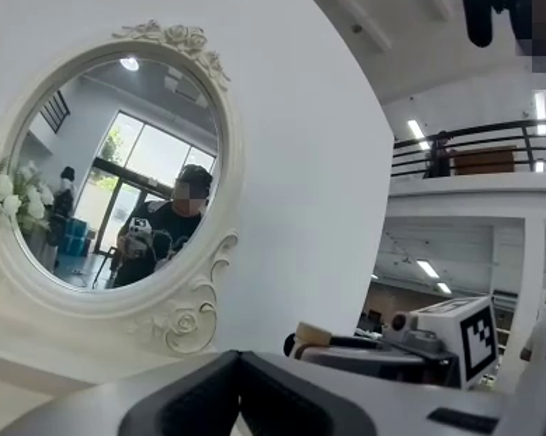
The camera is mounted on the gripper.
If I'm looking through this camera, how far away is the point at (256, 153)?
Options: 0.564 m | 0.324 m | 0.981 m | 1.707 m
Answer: 0.564 m
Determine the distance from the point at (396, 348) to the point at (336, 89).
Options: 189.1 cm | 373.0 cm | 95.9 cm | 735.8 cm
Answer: 95.9 cm
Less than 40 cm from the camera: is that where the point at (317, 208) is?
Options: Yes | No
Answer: No
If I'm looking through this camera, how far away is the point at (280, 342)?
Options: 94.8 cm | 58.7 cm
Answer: 58.7 cm
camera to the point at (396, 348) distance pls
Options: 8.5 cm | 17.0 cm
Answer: 17.0 cm
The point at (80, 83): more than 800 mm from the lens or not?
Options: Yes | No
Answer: No
